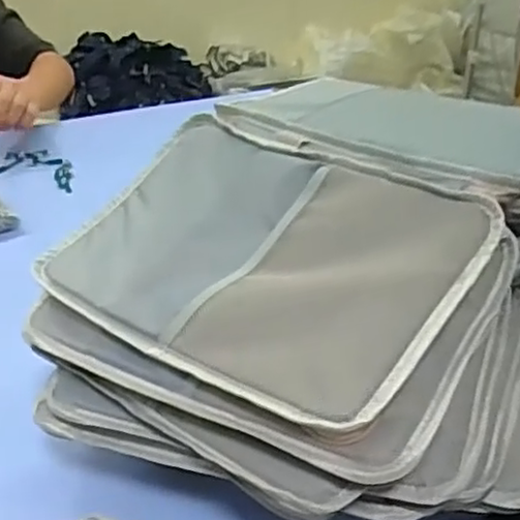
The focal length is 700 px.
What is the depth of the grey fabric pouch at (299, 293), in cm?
51.3
